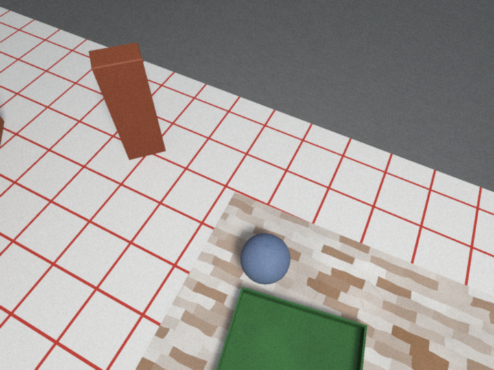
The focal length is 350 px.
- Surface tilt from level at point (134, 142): 90°
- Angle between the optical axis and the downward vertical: 33°
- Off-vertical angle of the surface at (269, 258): 68°
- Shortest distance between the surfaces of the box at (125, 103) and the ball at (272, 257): 0.136 metres
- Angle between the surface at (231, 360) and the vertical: 90°
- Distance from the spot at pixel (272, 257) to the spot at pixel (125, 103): 0.175 metres
